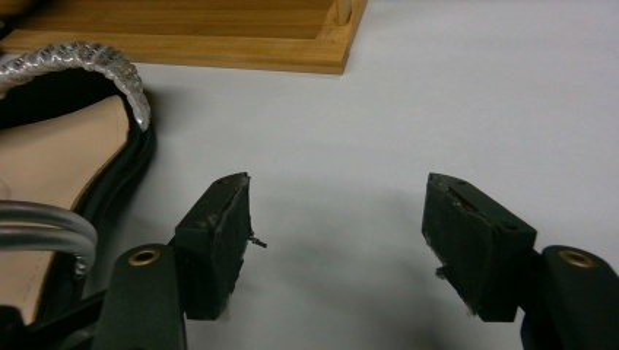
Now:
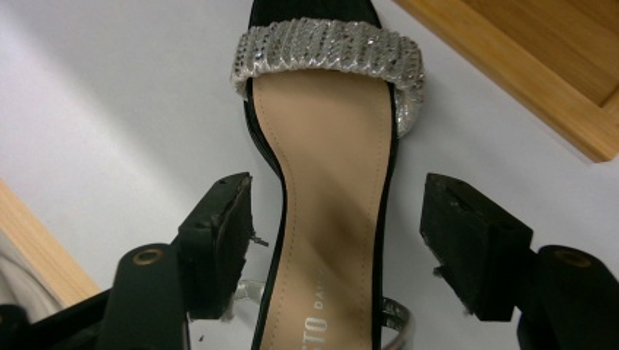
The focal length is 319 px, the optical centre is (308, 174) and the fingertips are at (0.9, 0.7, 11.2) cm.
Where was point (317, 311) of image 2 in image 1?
out of view
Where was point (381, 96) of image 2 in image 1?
[115, 107]
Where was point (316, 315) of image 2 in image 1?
out of view
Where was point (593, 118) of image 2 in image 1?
[312, 46]
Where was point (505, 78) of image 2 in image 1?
[231, 56]
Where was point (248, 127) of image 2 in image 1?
out of view
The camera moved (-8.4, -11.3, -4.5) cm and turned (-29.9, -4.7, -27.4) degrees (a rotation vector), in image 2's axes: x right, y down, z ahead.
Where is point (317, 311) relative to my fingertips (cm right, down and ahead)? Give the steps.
Same point in image 1: out of view, so can't triangulate
Estimated depth ≈ 13.2 cm
Right of the camera = (x − centre x) × depth / focal length = (317 − 308) × 13.2 / 319 = 0.4 cm
Down from the camera = (y − centre y) × depth / focal length = (311 − 174) × 13.2 / 319 = 5.7 cm
From the fingertips = (right, down, depth) − fingertips = (0.4, 5.7, 13.2) − (0.9, 0.7, 11.2) = (-0.5, 5.0, 2.0) cm
Would the fingertips close on that exact spot? no
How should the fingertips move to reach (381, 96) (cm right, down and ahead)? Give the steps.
Same point in image 1: (115, 107)
Lens distortion: small
With the camera's turn undone = (115, 107) rotated by (29.9, 4.7, 27.4) degrees = (198, -216)
Disparity in y = -216 − 96 = -312 px
Pixels from centre = -216 − 174 = -390 px
Depth = (focal length × move down − pixels from centre × move ahead) / disparity = (319 × (-11.3) − (-390) × (-4.5)) / (-312) = (-3604.7 − 1755) / (-312) = -5359.7 / (-312) = 17.2 cm
Right of the camera = (x − centre x) × depth / focal length = (381 − 308) × 17.2 / 319 = 3.9 cm
Down from the camera = (y − centre y) × depth / focal length = (96 − 174) × 17.2 / 319 = -4.2 cm
From the fingertips = (right, down, depth) − fingertips = (3.9, -4.2, 17.2) − (0.9, 0.7, 11.2) = (3.0, -4.9, 6.0) cm
Would the fingertips close on that exact spot? no
